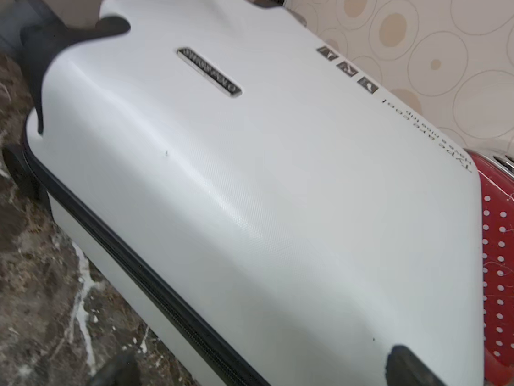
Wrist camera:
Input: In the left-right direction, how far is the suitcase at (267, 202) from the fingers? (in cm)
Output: right by 0.2
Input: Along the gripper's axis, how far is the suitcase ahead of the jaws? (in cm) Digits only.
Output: 8.6
